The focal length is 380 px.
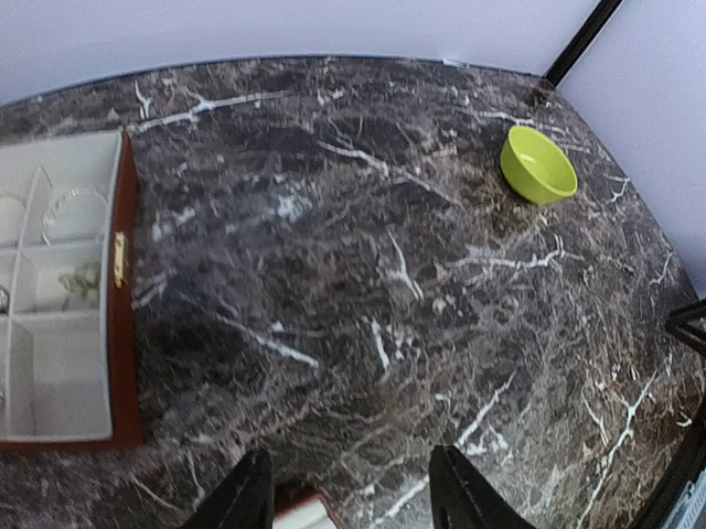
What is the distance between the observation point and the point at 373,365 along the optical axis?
11.26 inches

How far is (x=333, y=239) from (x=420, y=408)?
0.16m

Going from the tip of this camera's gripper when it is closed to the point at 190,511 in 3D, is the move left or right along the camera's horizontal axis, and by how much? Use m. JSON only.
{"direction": "left", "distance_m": 0.104}

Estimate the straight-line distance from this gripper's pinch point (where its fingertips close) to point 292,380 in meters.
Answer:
0.18

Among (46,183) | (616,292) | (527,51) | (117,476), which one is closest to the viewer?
(117,476)

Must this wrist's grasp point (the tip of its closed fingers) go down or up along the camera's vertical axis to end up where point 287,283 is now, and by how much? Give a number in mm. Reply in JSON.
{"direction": "up", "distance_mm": 40}

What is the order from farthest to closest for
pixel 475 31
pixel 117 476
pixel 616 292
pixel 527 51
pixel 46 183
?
1. pixel 527 51
2. pixel 475 31
3. pixel 616 292
4. pixel 46 183
5. pixel 117 476

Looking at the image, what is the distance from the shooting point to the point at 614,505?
0.899ft

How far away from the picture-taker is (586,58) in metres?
0.67

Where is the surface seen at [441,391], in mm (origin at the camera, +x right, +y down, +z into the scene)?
(80, 103, 291)

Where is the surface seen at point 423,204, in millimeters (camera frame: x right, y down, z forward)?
(82, -64, 384)

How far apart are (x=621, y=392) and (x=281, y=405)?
38.5cm

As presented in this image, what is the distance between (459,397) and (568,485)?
0.16 meters

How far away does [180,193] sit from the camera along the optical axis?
31.0cm

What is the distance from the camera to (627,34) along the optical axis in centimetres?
55.7

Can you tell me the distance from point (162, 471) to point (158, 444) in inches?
0.73

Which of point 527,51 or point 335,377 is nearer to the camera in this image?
point 335,377

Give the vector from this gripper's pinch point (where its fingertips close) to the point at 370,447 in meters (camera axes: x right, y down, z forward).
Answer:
(0.017, 0.078, 0.162)

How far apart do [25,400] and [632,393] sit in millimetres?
595

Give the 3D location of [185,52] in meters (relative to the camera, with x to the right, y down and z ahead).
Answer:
(-0.202, -0.274, 0.403)

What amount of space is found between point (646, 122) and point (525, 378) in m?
0.69

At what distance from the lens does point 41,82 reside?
1.062ft

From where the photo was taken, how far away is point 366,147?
40.2 cm

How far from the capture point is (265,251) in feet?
1.00

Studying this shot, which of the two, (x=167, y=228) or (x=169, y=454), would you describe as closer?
(x=169, y=454)

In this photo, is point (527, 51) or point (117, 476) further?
point (527, 51)

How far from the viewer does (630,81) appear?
0.59m
